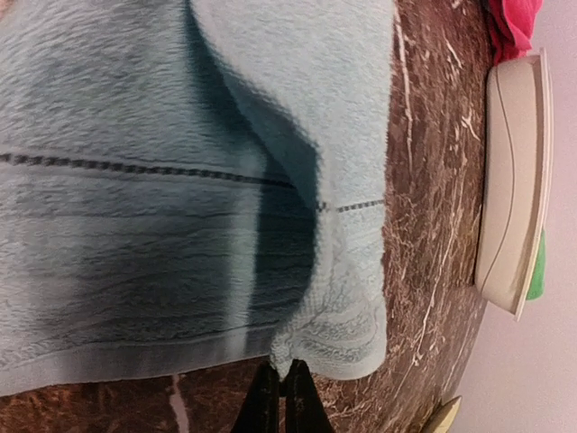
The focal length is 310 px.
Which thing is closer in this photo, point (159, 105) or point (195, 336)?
point (159, 105)

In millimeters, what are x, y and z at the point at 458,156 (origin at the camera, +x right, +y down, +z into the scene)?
(159, -54, 241)

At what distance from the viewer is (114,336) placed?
79 mm

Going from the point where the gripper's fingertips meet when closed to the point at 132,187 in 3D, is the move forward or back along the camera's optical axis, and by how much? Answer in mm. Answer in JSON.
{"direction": "back", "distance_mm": 17}

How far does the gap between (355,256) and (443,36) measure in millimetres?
209

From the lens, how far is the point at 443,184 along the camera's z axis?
0.729 ft

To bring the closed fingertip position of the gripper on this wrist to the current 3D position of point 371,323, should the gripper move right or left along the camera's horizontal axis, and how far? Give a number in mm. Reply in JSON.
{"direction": "right", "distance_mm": 37}

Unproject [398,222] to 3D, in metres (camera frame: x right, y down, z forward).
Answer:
(0.072, 0.003, 0.180)

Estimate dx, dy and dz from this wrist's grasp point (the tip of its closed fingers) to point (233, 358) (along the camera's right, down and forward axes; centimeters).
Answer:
(-1.8, 0.3, 1.7)

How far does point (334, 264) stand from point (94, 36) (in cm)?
10.4

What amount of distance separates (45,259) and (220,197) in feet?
0.18

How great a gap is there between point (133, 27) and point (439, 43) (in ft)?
0.73

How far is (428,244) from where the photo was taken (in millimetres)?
220

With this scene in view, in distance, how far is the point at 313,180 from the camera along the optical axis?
0.336 ft

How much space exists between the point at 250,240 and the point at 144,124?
1.98 inches

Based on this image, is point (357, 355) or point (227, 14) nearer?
point (227, 14)

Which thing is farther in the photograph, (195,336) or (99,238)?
(195,336)

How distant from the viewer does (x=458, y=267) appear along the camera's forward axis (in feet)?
0.96

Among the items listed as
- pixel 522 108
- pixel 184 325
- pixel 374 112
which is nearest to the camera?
pixel 184 325

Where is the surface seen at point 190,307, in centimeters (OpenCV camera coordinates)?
(-2.9, 2.9, 9.4)

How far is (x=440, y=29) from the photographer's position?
0.634 ft

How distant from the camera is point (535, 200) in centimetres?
25.1

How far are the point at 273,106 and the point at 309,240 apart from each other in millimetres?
51

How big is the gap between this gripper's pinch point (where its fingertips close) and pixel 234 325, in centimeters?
2.4

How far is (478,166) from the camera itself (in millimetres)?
291

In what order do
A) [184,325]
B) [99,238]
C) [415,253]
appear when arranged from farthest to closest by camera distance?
[415,253], [184,325], [99,238]

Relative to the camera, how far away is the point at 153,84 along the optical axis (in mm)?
75
